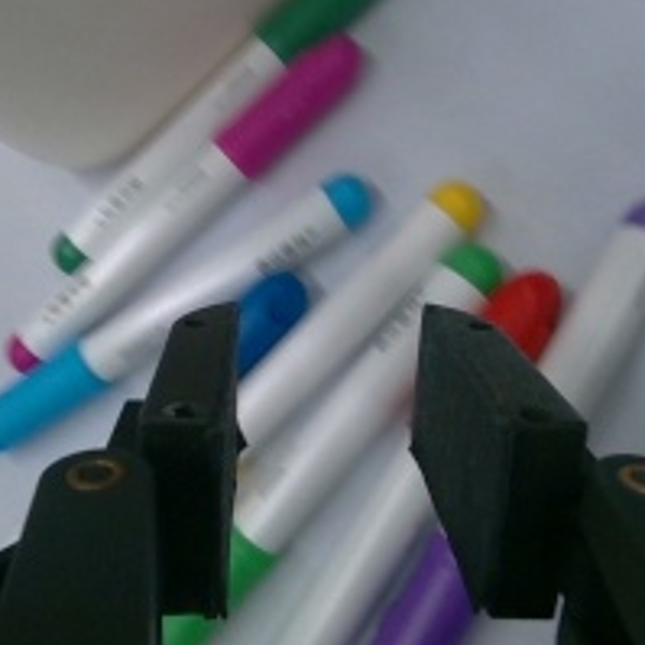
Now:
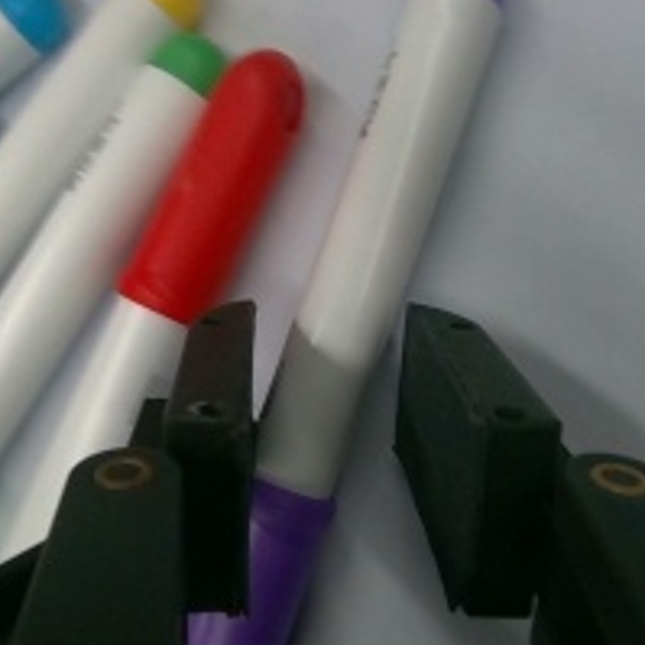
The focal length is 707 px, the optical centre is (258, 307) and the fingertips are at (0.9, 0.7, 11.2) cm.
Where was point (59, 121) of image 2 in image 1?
[372, 296]
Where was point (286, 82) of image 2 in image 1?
[550, 295]
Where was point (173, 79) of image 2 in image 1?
[462, 278]
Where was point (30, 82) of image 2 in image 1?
[339, 252]
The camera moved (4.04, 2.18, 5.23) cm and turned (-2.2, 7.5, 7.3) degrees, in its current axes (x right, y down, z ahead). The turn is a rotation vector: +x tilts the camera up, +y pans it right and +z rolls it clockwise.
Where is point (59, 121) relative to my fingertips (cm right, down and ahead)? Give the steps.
Same point in image 1: (372, 296)
Lens distortion: small
Without the rotation = (372, 296) rotated by (2.2, -7.5, -7.3) degrees = (275, 261)
Parallax in x = 275 - 59 = 216 px
Pixels from centre = 275 - 258 = 17 px
Depth = (focal length * move right - pixels from centre * move ahead) / parallax = (707 * 4.04 - 17 * 5.23) / 216 = (2856.28 - 88.91) / 216 = 2767.37 / 216 = 12.8 cm
Right of the camera = (x - centre x) * depth / focal length = (59 - 258) * 12.8 / 707 = -3.6 cm
Down from the camera = (y - centre y) * depth / focal length = (121 - 307) * 12.8 / 707 = -3.4 cm
From the fingertips = (right, down, depth) - fingertips = (-3.6, -3.4, 12.8) - (0.9, 0.7, 11.2) = (-4.5, -4.1, 1.6) cm
Between the fingers? no
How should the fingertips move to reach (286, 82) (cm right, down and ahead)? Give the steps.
Same point in image 1: (550, 295)
Lens distortion: small
Without the rotation = (550, 295) rotated by (2.2, -7.5, -7.3) degrees = (442, 239)
Parallax in y = 239 - 82 = 157 px
Pixels from centre = 239 - 307 = -68 px
Depth = (focal length * move down - pixels from centre * move ahead) / parallax = (707 * 2.18 - (-68) * 5.23) / 157 = (1541.26 - (-355.64)) / 157 = 1896.9 / 157 = 12.1 cm
Right of the camera = (x - centre x) * depth / focal length = (286 - 258) * 12.1 / 707 = 0.5 cm
Down from the camera = (y - centre y) * depth / focal length = (82 - 307) * 12.1 / 707 = -3.9 cm
From the fingertips = (right, down, depth) - fingertips = (0.5, -3.9, 12.1) - (0.9, 0.7, 11.2) = (-0.4, -4.6, 0.9) cm
Between the fingers? no
